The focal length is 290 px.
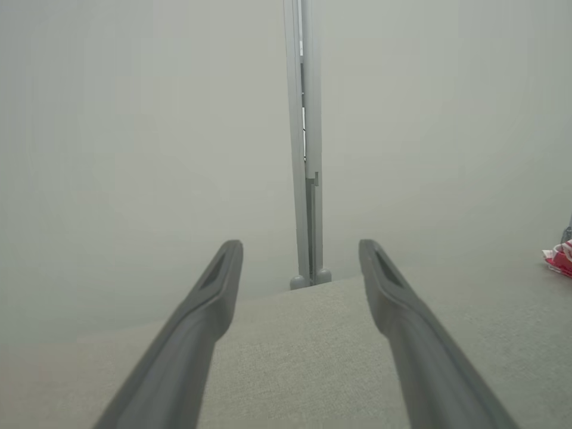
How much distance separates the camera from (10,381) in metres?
0.30

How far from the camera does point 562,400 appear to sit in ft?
0.68

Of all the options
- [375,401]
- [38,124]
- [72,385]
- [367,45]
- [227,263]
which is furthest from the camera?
[367,45]

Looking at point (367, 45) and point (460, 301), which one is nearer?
point (460, 301)

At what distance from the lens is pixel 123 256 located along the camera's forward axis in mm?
631

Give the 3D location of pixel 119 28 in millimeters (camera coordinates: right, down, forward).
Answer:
(-294, -330, 532)

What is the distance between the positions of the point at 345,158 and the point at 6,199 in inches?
27.20

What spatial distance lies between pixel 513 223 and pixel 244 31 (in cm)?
95.2

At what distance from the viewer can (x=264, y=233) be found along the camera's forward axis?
697 mm

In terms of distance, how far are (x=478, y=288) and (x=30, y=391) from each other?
0.54m

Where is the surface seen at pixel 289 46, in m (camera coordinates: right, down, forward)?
(0.009, -0.347, 0.608)

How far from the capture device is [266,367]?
0.918ft

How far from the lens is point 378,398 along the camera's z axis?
0.758 feet

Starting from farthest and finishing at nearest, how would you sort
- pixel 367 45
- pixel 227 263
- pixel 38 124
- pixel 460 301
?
pixel 367 45
pixel 38 124
pixel 460 301
pixel 227 263

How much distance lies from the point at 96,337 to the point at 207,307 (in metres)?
0.40

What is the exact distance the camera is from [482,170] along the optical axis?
799 millimetres

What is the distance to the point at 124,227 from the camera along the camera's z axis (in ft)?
2.03

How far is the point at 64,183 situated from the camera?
57.2 centimetres

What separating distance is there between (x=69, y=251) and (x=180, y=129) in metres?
0.34

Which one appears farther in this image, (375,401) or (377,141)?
(377,141)

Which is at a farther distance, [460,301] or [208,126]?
[208,126]

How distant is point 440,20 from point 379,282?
2.719 feet

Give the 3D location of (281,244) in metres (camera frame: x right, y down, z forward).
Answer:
(-0.010, 0.075, 0.715)
